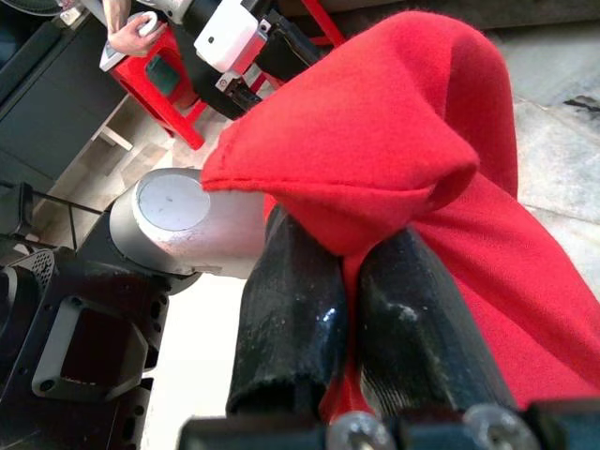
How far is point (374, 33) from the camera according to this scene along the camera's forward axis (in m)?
0.068

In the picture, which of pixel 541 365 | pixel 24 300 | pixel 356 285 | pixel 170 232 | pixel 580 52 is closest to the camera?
pixel 356 285

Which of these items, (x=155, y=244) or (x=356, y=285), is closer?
(x=356, y=285)

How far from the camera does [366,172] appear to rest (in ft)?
0.179

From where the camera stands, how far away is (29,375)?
17.8 cm

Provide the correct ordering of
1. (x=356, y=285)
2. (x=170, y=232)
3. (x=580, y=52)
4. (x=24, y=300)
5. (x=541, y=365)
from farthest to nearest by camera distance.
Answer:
(x=580, y=52), (x=170, y=232), (x=24, y=300), (x=541, y=365), (x=356, y=285)

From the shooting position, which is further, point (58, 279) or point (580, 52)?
point (580, 52)

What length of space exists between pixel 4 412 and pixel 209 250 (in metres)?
0.138

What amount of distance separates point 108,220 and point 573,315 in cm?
27.6

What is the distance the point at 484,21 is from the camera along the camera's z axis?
91.1 cm

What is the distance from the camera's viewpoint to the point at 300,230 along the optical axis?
63 mm

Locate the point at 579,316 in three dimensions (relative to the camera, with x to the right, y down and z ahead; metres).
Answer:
(0.068, 0.024, 0.091)

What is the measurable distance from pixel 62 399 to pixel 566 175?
3.136 feet

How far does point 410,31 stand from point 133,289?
23.1 cm

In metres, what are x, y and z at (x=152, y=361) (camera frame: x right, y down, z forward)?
(-0.098, 0.094, 0.249)

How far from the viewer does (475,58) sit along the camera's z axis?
81 mm

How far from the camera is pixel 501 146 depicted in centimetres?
10.8

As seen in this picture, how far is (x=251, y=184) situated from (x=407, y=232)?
0.027 metres

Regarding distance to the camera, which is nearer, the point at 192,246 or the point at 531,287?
the point at 531,287

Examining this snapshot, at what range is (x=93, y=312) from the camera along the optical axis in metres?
0.207

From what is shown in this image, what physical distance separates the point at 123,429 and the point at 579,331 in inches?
8.90

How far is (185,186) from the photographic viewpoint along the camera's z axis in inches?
10.80

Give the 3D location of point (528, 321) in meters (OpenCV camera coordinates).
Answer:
(0.055, 0.025, 0.091)
